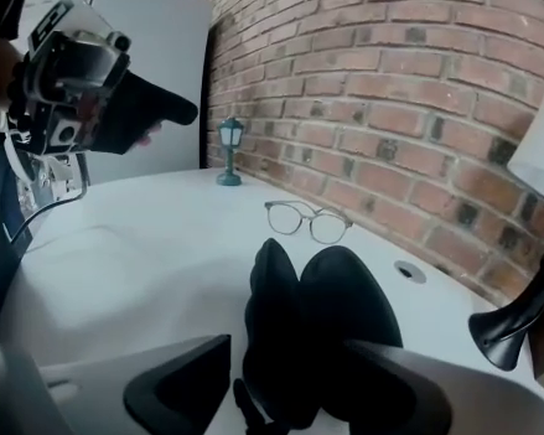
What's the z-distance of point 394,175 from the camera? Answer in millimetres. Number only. 315
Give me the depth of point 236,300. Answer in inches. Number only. 7.1
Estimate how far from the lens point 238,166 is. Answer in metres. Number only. 0.750
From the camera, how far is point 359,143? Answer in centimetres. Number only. 35.9
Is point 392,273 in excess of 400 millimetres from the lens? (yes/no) no
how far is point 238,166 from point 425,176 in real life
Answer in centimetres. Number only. 63.7
